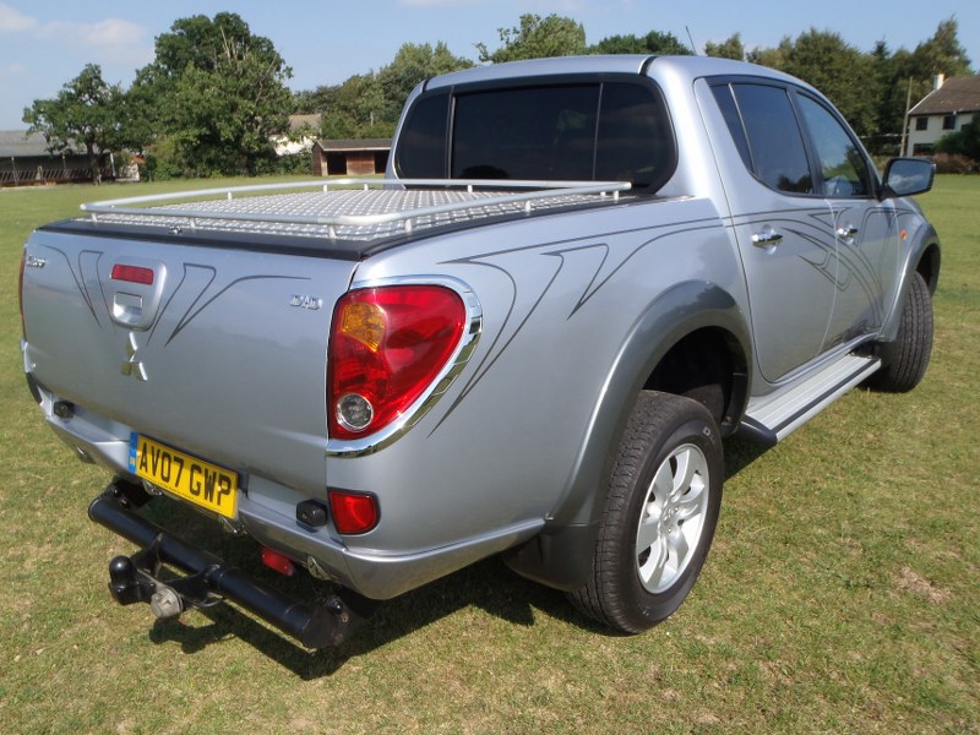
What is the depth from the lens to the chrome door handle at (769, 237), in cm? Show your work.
Edges: (751, 241), (782, 235)
True size across the view ≈ 11.0 cm
Size in pixels = √((782 - 751)² + (241 - 235)²) = 32 px
Focal length ≈ 790 px
Distance from the camera = focal length × true size / size in pixels = 790 × 11.0 / 32 = 271.6 cm
